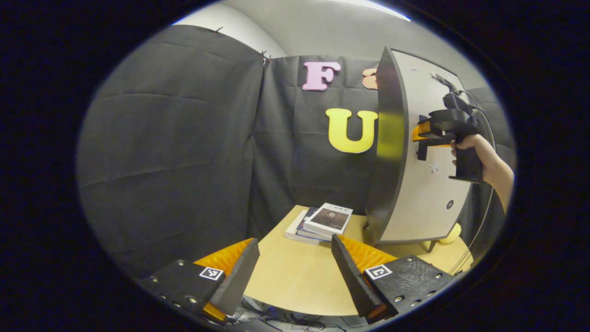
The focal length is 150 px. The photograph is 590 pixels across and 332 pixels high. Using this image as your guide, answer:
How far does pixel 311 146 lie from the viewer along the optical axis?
950 mm

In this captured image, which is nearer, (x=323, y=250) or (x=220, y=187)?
(x=323, y=250)

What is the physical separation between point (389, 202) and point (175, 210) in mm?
945

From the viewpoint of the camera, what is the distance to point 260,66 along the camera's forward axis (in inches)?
36.58

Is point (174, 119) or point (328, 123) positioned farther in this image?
point (328, 123)

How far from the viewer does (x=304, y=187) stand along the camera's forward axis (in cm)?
99.4

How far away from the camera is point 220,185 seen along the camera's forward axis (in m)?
0.80

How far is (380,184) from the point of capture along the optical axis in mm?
541

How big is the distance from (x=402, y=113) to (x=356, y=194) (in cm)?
68.9

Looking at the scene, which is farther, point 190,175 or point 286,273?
point 190,175

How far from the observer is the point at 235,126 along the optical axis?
2.811 ft

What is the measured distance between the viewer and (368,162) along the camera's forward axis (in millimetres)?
844

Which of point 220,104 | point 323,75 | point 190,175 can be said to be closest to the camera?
point 190,175

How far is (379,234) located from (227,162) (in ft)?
2.88

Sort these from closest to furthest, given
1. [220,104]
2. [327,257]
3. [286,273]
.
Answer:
1. [286,273]
2. [327,257]
3. [220,104]

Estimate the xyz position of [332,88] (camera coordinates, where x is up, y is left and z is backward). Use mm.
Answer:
(641, -276, -879)

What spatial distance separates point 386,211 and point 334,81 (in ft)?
3.27

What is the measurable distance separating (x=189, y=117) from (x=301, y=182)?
831 millimetres

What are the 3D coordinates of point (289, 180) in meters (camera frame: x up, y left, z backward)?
(-0.097, 0.031, -1.023)

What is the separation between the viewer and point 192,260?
1.865 feet

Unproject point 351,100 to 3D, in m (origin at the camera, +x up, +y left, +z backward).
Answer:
(0.521, -0.396, -0.847)

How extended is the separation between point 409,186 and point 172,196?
0.99 m

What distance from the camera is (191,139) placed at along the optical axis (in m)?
0.61
